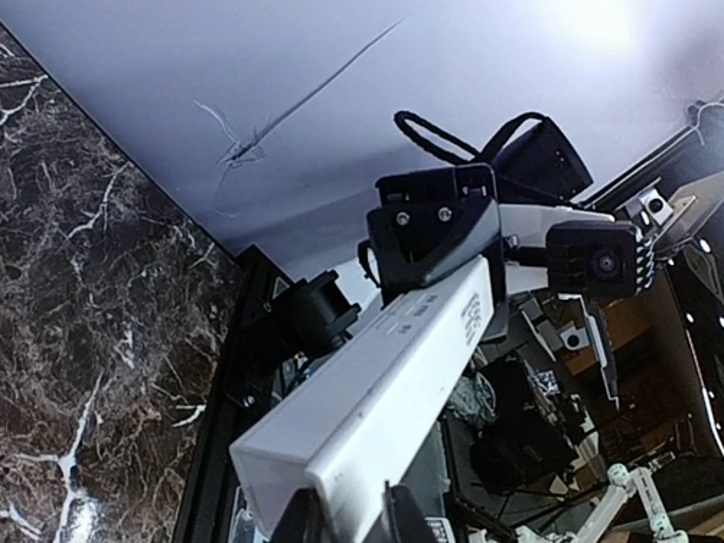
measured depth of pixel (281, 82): 25.5in
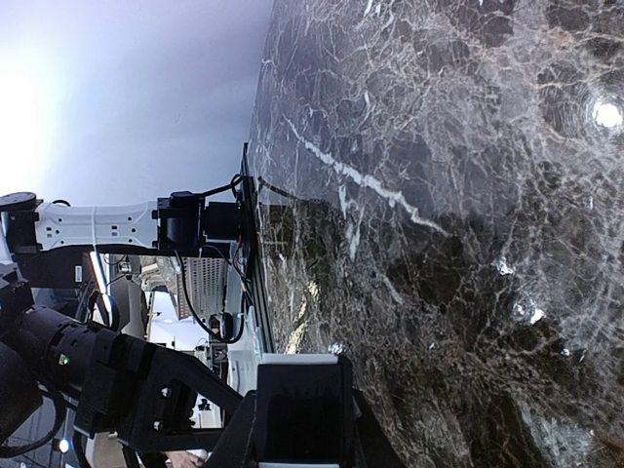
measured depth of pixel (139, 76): 20.9in
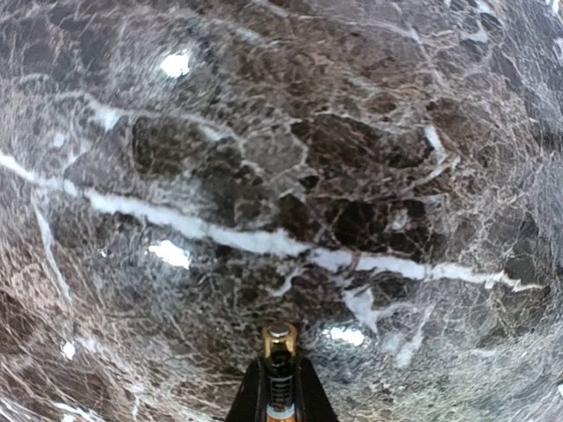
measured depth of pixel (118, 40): 2.7in
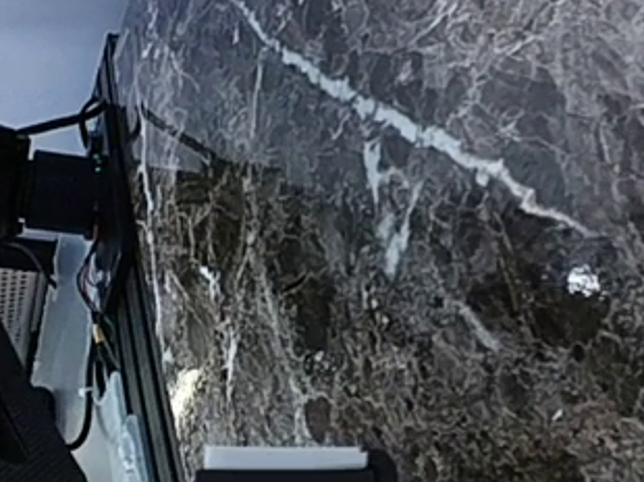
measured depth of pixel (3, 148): 18.5in
